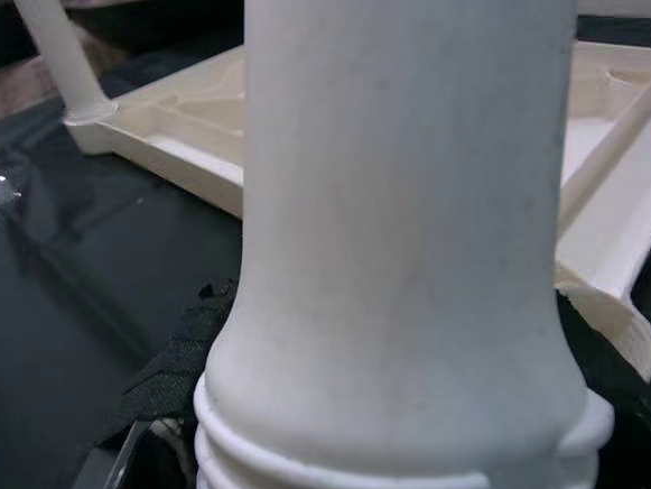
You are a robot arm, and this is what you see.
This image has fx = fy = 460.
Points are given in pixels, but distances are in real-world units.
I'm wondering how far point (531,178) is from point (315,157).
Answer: 30 mm.
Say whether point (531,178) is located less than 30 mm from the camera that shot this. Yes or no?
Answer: No.
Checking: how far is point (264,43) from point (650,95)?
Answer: 384 mm.
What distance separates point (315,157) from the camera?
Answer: 60 mm.
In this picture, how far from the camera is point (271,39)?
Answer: 64 mm.
